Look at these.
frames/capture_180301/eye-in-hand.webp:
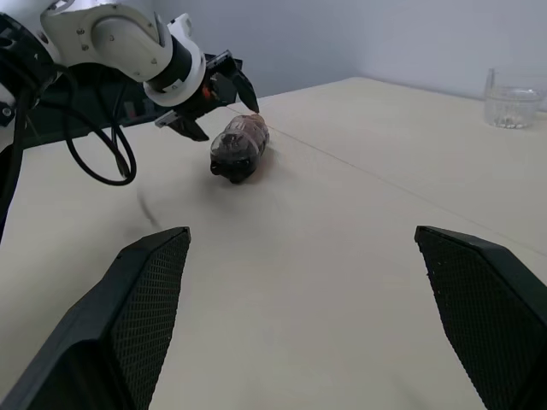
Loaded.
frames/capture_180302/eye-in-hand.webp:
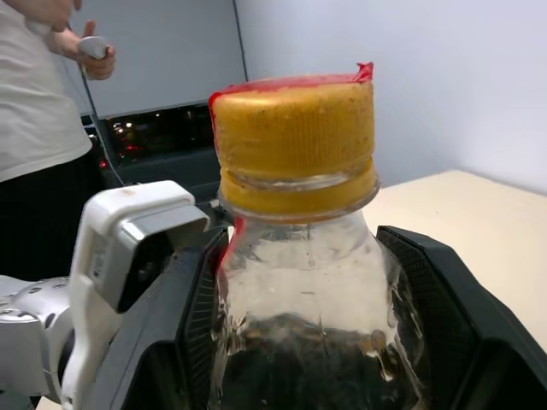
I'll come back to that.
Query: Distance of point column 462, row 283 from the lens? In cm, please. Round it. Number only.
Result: 7
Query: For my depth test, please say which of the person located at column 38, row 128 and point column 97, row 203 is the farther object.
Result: person located at column 38, row 128
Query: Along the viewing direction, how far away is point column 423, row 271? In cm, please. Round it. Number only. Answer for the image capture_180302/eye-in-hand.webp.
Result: 7
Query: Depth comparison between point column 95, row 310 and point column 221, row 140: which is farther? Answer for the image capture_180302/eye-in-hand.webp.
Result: point column 95, row 310
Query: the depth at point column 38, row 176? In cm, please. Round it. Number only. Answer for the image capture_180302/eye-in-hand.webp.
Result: 71
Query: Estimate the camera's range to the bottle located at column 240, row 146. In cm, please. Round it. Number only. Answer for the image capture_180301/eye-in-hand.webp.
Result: 42
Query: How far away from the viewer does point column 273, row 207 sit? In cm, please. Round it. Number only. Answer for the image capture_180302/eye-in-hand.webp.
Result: 7
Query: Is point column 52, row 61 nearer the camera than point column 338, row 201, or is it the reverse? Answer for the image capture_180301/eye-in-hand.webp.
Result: point column 52, row 61
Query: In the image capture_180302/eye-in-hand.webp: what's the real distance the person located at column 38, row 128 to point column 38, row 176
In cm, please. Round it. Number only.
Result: 10
